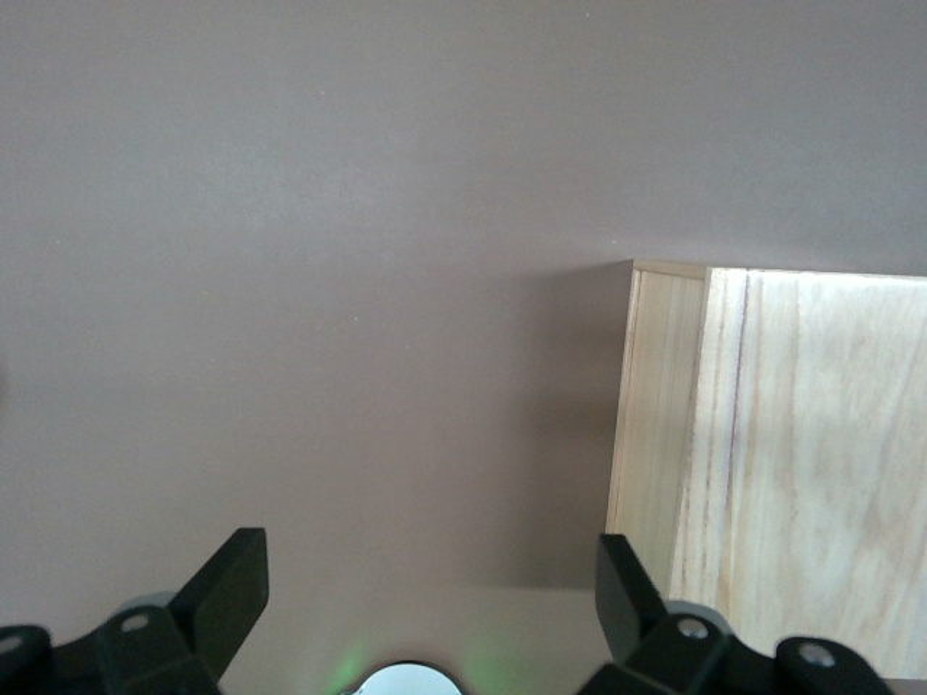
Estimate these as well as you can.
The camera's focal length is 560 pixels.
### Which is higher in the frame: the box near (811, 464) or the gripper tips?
The box near (811, 464) is higher in the frame.

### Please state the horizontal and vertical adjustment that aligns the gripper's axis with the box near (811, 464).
Move 28.5 cm right and 5.1 cm down.

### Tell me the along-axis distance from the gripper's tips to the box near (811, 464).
Something like 27.9 cm.

